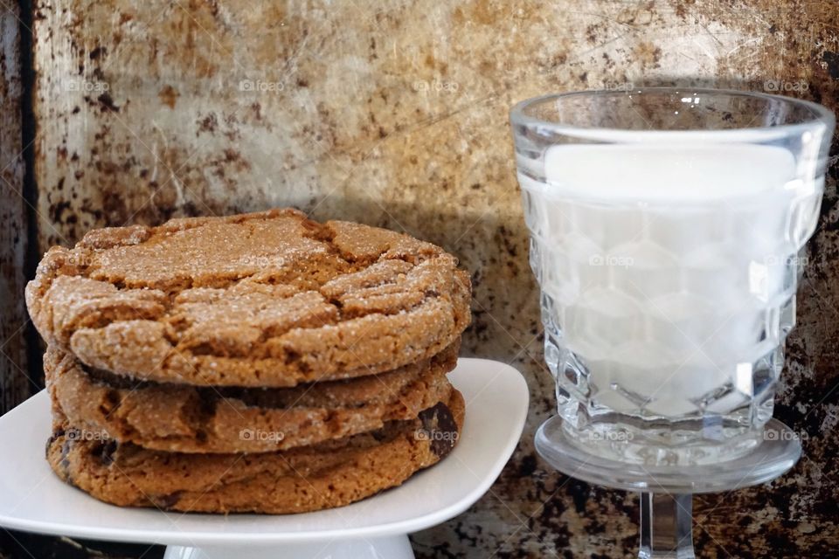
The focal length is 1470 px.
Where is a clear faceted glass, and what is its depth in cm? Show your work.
Location: (669, 258)
Edge pixels: (661, 463), (674, 88)
Size in pixels = sqrt((674 - 661)^2 + (463 - 88)^2) = 375 px
Actual size ≈ 8.0 cm
Distance = focal length * actual size / size in pixels = 1470 * 8.0 / 375 = 31.4 cm
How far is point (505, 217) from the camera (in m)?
0.393
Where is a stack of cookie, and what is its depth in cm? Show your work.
Location: (250, 360)
Edge pixels: (47, 367), (456, 356)
Size in pixels = sqrt((456 - 47)^2 + (367 - 356)^2) = 409 px
Actual size ≈ 8.9 cm
Distance = focal length * actual size / size in pixels = 1470 * 8.9 / 409 = 32.0 cm
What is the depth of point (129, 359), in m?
0.305
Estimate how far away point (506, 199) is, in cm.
39.1
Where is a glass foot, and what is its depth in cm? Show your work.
Location: (671, 477)
Edge pixels: (537, 451), (794, 464)
Size in pixels = sqrt((794 - 537)^2 + (464 - 451)^2) = 257 px
Actual size ≈ 5.5 cm
Distance = focal length * actual size / size in pixels = 1470 * 5.5 / 257 = 31.5 cm
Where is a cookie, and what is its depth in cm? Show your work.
Location: (250, 300)
Edge pixels: (26, 300), (467, 300)
Size in pixels = 467 - 26 = 441 px
Actual size ≈ 9.8 cm
Distance = focal length * actual size / size in pixels = 1470 * 9.8 / 441 = 32.7 cm
